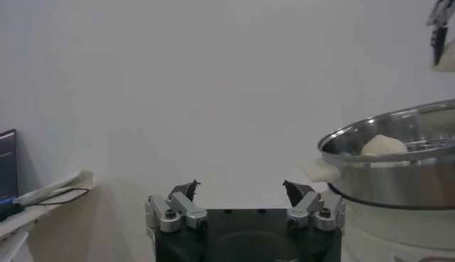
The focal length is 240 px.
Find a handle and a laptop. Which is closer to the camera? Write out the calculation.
Handle: pixel (321, 172), depth ~ 38.0 cm
Laptop: pixel (8, 156), depth ~ 74.3 cm
Depths: 38.0 < 74.3
Answer: handle
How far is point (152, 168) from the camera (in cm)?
69.6
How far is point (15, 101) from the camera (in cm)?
70.4
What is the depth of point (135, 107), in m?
0.678
